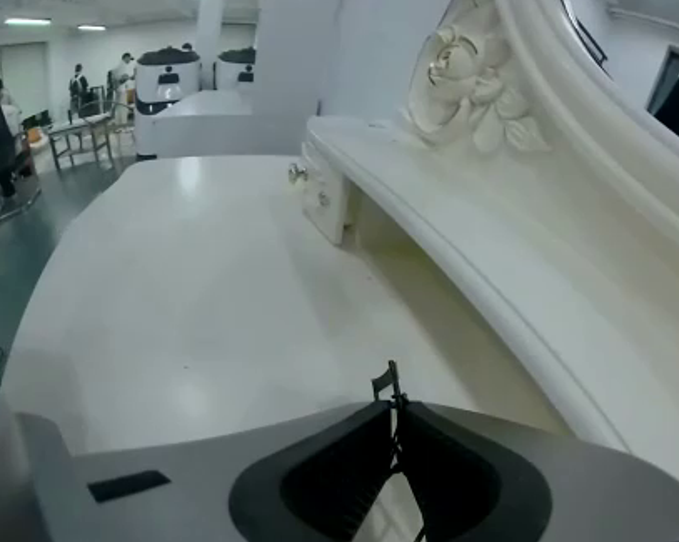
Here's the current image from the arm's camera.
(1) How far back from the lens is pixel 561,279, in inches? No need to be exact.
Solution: 4 in
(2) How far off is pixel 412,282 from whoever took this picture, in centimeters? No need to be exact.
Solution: 22 cm
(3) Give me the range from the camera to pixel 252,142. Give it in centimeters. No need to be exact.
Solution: 92 cm
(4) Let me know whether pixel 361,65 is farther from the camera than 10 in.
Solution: yep
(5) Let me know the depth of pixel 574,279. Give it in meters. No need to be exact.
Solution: 0.11 m
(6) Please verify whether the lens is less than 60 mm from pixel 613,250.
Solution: nope
